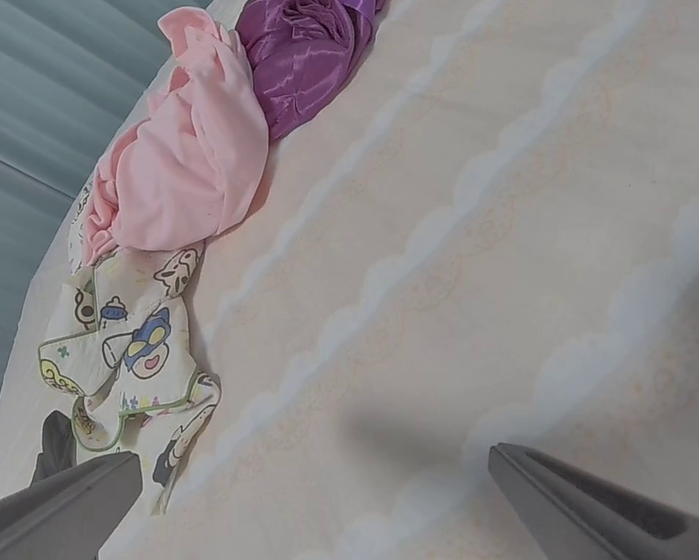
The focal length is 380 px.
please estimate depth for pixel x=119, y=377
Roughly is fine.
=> Approx. 9 in.
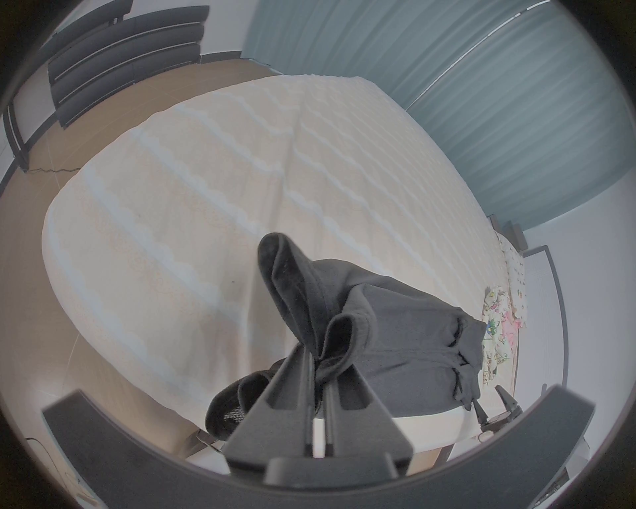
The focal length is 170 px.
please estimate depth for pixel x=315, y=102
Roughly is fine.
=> Approx. 12 in.
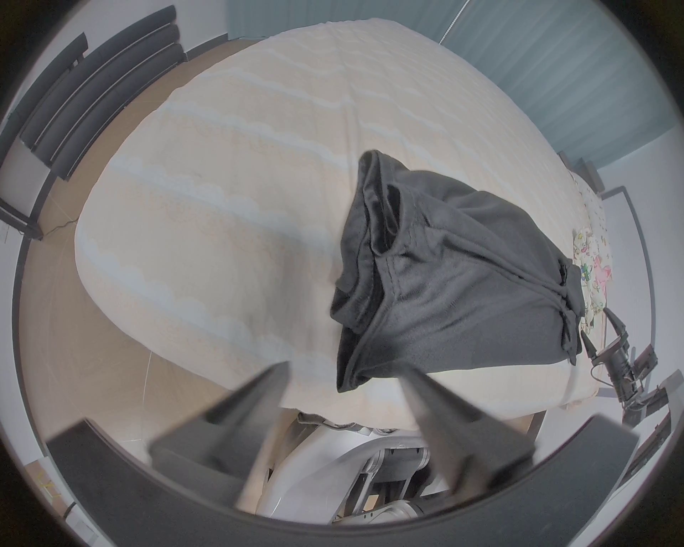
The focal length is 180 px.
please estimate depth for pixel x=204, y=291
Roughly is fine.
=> Approx. 4 in.
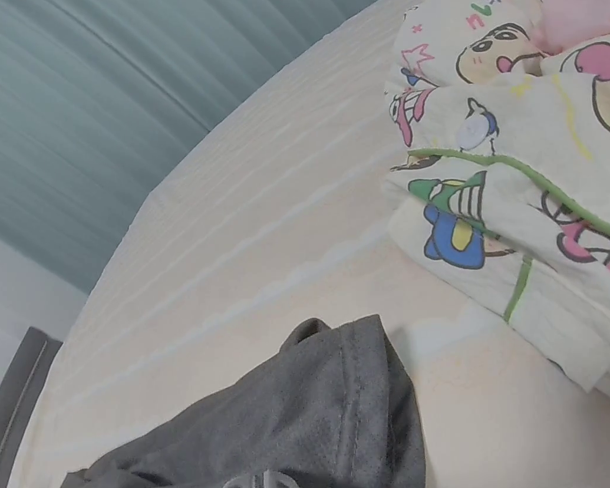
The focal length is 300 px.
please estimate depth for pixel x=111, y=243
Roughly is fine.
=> Approx. 69 in.
